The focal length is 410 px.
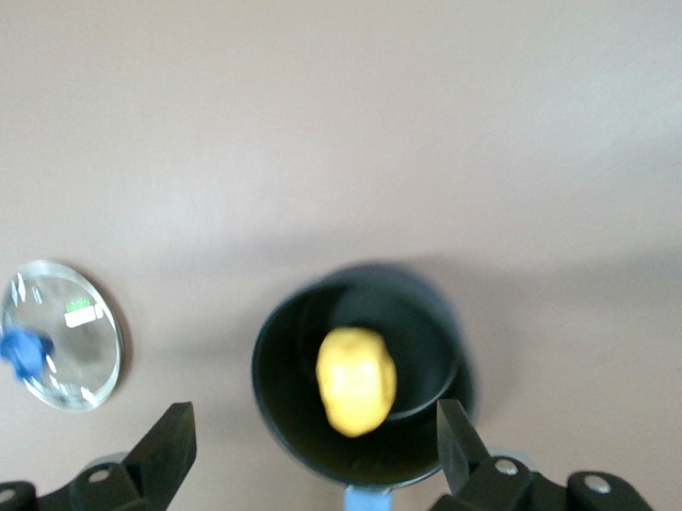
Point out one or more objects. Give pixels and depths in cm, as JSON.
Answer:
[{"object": "pot floor", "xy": [422, 367], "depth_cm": 36.8}]

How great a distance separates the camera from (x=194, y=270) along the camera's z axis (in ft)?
1.36

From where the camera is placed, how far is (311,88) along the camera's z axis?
35.5cm

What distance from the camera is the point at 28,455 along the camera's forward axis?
52.2 cm

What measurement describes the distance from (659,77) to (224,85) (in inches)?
13.62

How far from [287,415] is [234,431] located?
0.421 ft

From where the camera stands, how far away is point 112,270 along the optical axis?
1.439ft

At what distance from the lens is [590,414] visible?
347 mm

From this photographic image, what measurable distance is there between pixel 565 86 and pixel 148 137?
0.37 m

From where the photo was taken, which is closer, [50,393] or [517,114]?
[517,114]

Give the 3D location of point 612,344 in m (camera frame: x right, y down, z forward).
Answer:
(0.219, 0.071, 0.333)

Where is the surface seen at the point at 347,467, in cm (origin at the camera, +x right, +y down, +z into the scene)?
(0.3, 16.9, 32.8)

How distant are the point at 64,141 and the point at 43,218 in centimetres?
9.2

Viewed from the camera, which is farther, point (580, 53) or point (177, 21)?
point (177, 21)

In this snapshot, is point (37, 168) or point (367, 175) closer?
point (367, 175)

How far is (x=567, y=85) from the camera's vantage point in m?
0.31

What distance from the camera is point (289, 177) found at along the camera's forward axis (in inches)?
14.71

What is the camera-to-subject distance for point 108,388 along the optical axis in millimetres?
452
